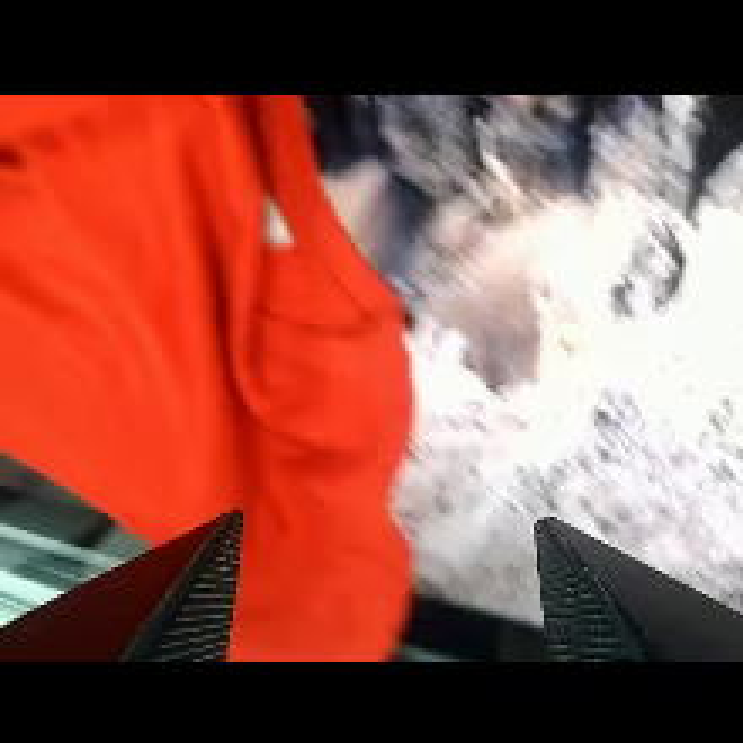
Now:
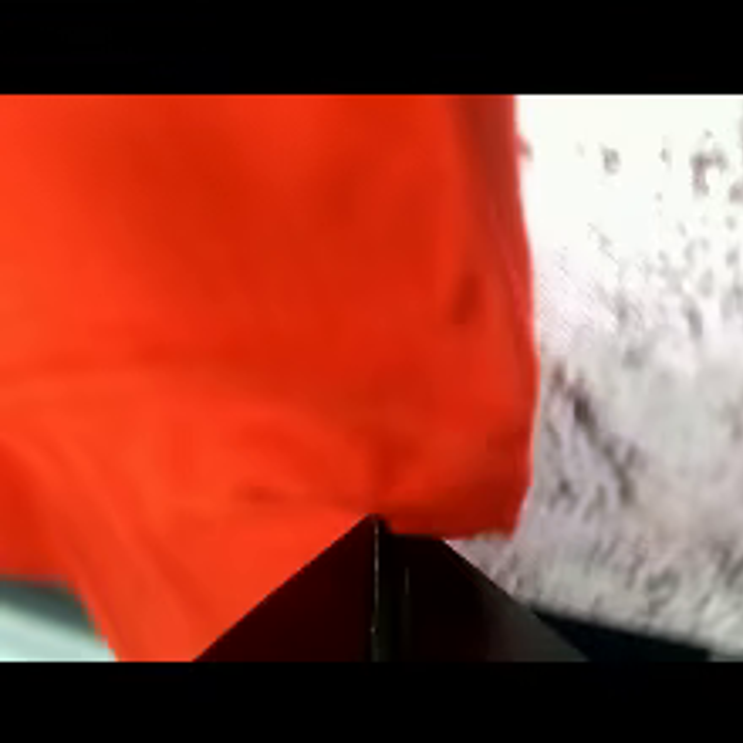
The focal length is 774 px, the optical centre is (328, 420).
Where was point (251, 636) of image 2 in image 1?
on the gripper
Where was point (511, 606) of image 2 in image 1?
on the gripper
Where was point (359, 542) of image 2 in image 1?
on the gripper
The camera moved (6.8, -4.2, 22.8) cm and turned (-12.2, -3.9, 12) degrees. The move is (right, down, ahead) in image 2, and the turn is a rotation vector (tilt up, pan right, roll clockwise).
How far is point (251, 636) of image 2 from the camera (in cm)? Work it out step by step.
Same point in image 1: it moves with the camera, so can't triangulate
Depth ≈ 10.6 cm
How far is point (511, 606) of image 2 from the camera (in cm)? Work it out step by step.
Same point in image 1: it moves with the camera, so can't triangulate
Depth ≈ 11.7 cm
